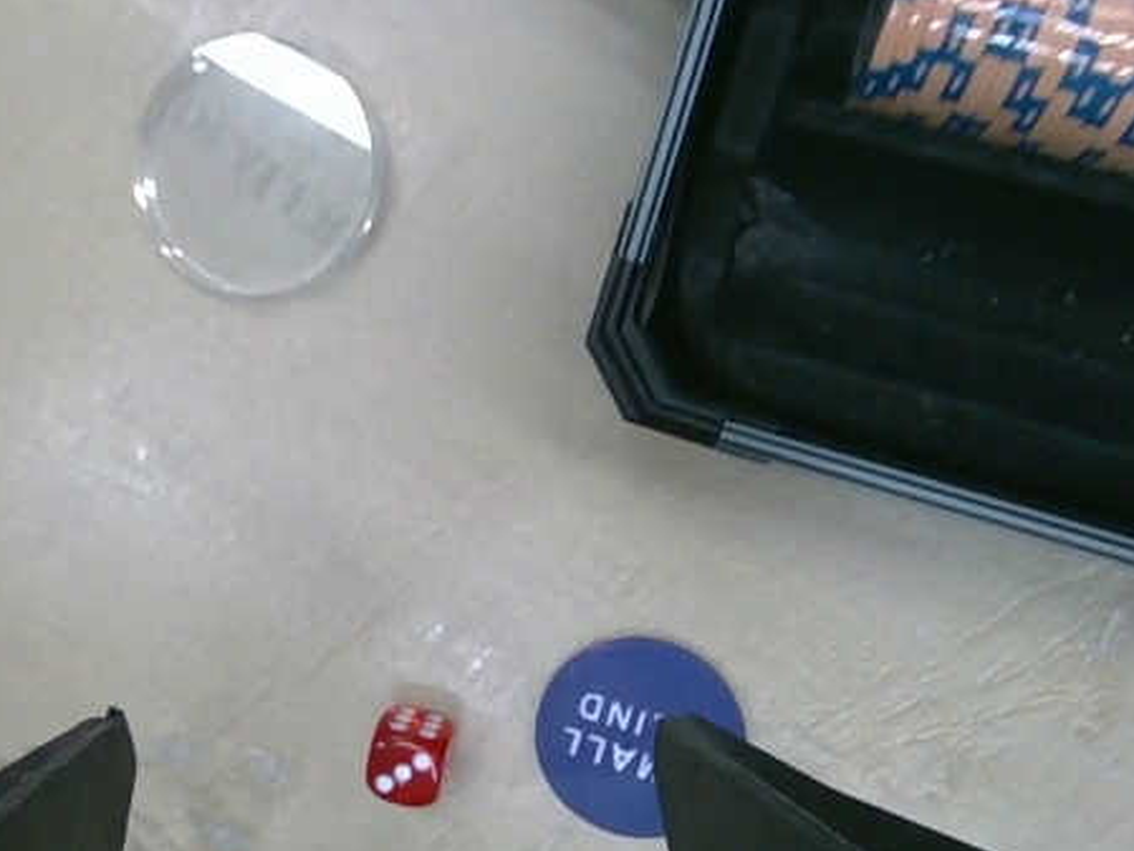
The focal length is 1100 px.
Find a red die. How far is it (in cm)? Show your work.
Position in the image: (410, 748)
Edge pixels: (396, 804), (420, 709)
Apparent size = sqrt((420 - 396)^2 + (804 - 709)^2) = 98 px
Real size ≈ 2.2 cm
Distance = focal length * real size / apparent size = 1100 * 2.2 / 98 = 24.7 cm
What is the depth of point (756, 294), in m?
0.222
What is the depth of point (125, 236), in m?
0.265
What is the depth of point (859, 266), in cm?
22.3
